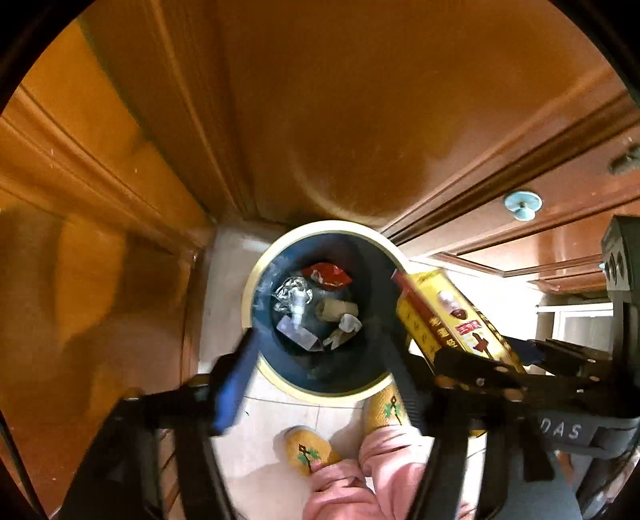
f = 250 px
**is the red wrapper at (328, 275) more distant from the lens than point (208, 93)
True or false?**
True

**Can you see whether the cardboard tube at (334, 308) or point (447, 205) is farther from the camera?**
The cardboard tube at (334, 308)

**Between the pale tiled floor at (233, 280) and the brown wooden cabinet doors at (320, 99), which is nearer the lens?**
The brown wooden cabinet doors

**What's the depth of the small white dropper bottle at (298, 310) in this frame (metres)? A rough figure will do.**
0.51m

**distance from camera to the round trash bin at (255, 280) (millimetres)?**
286mm

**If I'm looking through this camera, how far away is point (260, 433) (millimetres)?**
480mm

